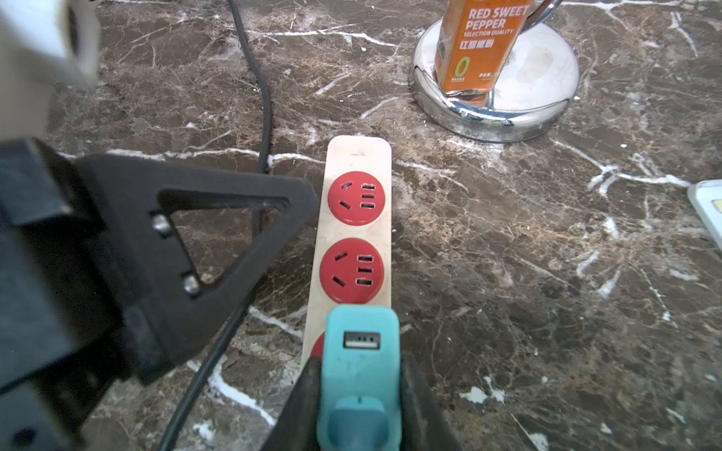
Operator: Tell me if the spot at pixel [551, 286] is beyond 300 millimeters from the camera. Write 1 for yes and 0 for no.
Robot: 0
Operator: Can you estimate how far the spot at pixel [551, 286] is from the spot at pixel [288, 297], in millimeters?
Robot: 175
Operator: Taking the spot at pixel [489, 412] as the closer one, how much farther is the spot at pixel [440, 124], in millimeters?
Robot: 81
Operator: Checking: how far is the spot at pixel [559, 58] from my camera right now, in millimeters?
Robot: 220
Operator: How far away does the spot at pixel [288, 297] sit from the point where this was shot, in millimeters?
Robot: 170
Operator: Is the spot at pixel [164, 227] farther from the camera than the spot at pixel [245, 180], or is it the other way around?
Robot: spot at pixel [245, 180]
